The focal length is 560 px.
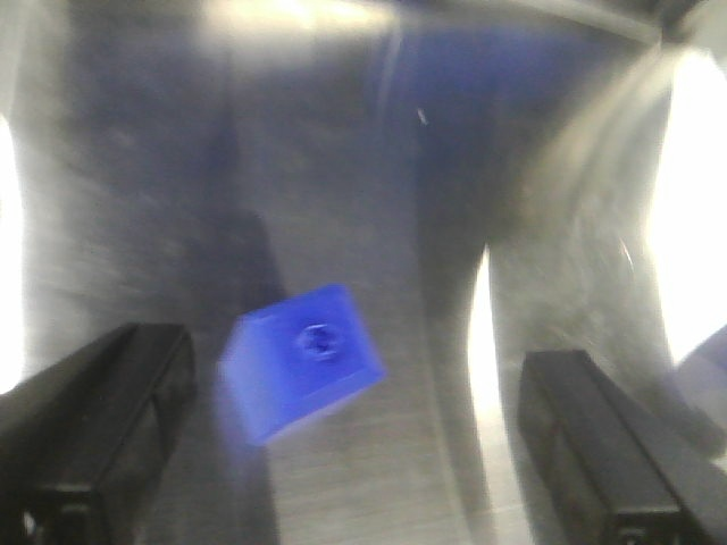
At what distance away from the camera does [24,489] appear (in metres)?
0.067

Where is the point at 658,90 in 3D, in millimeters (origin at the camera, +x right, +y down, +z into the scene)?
(288, -145, 521)

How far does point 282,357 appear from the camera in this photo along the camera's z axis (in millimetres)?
207

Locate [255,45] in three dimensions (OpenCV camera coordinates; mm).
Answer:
(-63, -135, 376)

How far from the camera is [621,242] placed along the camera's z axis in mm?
406

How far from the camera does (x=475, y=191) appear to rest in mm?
382

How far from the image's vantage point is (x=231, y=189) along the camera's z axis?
318 millimetres

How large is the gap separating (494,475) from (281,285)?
0.489 feet

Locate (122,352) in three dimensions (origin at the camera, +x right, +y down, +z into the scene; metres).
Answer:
(-0.040, 0.019, 0.098)

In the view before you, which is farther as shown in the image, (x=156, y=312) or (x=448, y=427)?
(x=448, y=427)

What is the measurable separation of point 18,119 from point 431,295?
244mm

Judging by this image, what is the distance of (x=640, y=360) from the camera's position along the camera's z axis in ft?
1.186

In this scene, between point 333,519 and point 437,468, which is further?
point 437,468

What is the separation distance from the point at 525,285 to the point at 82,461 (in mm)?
321

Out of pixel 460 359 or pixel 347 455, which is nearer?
pixel 347 455

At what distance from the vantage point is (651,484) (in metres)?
0.072

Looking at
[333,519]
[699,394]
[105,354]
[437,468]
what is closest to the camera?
[105,354]

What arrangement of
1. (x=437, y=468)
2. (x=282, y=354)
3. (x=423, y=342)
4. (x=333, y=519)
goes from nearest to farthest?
(x=282, y=354)
(x=333, y=519)
(x=437, y=468)
(x=423, y=342)

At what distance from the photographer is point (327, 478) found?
262 mm

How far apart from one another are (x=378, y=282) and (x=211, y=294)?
0.095 metres

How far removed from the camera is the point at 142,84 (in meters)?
0.331

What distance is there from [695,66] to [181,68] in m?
0.503

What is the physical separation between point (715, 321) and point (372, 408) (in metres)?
0.276
